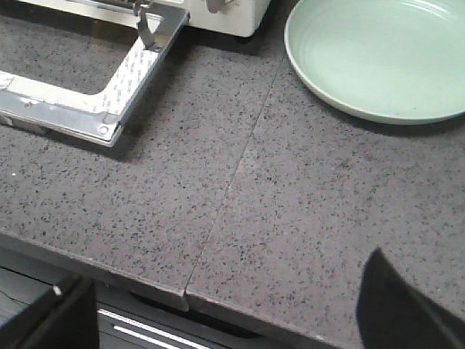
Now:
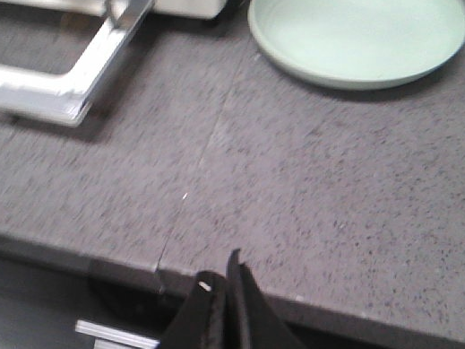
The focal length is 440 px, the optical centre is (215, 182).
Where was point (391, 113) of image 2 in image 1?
[422, 149]
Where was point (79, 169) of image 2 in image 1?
[110, 186]
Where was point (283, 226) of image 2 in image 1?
[308, 263]
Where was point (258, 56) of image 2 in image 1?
[291, 77]
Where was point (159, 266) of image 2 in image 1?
[185, 292]
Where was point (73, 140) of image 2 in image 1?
[105, 156]
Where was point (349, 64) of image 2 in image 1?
[384, 93]
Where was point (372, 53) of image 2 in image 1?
[407, 82]
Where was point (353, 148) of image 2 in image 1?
[382, 185]
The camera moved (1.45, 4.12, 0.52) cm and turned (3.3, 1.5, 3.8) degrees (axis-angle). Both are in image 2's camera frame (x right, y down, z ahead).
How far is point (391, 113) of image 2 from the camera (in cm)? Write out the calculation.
In image 1: (422, 149)
Lens distortion: small
Corrected for the turn = (422, 149) rotated by (-3.3, -1.5, -3.8) degrees = (406, 162)
Disparity in y = 162 − 113 = 49 px
Pixels from centre = 162 − 182 = -20 px
Depth = (focal length × move down − pixels from centre × move ahead) ÷ disparity = (440 × 4.12 − (-20) × 0.52) ÷ 49 = (1812.8 − (-10.4)) ÷ 49 = 1823.2 ÷ 49 = 37.2 cm
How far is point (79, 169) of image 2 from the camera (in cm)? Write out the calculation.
In image 1: (110, 186)
Lens distortion: small
Corrected for the turn = (110, 186) rotated by (-3.3, -1.5, -3.8) degrees = (99, 219)
Disparity in y = 219 − 169 = 50 px
Pixels from centre = 219 − 182 = 37 px
Depth = (focal length × move down − pixels from centre × move ahead) ÷ disparity = (440 × 4.12 − 37 × 0.52) ÷ 50 = (1812.8 − 19.24) ÷ 50 = 1793.56 ÷ 50 = 35.9 cm
